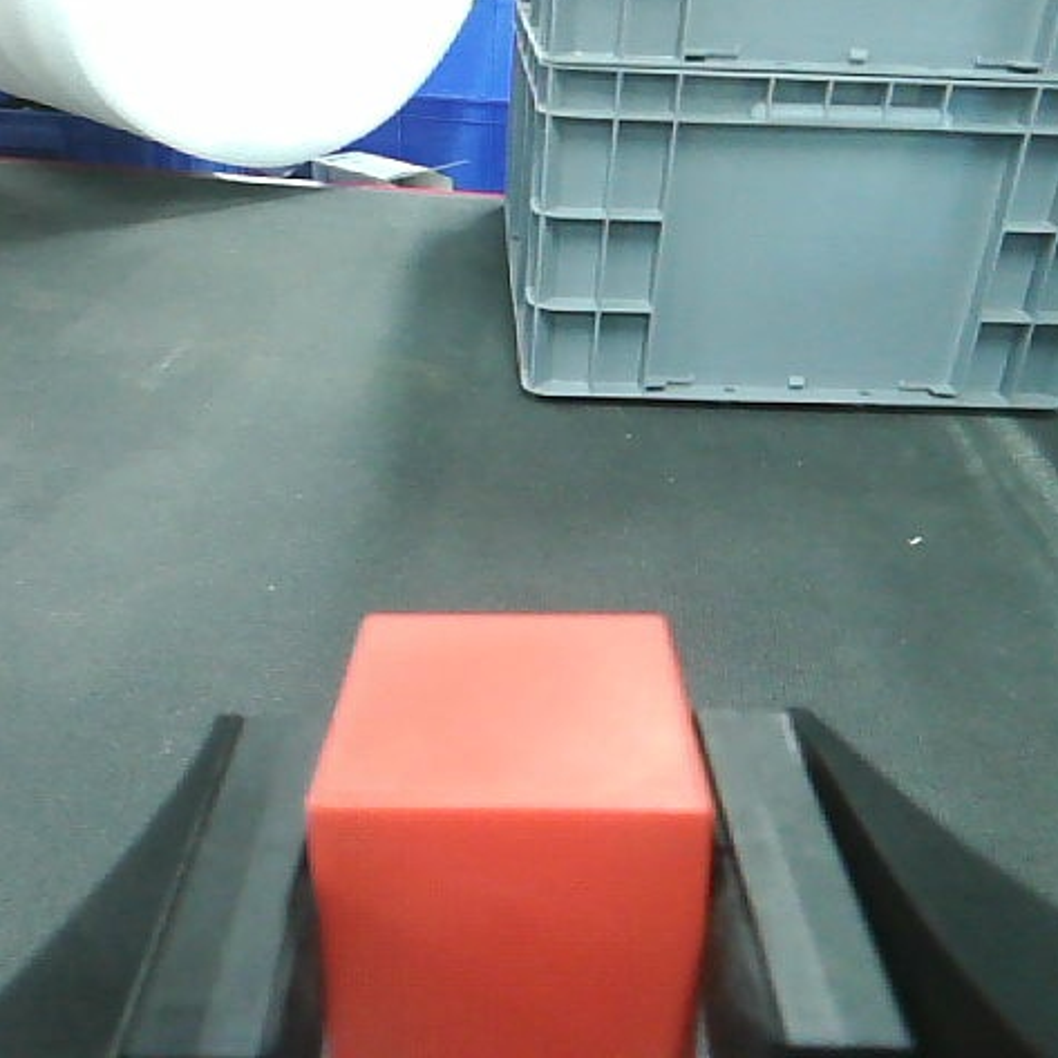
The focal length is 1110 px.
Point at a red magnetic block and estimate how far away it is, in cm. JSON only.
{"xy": [511, 801], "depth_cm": 8.8}
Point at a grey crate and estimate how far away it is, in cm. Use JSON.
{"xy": [953, 30], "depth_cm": 68.7}
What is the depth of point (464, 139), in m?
1.59
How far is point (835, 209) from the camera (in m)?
0.74
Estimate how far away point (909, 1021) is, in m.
0.07
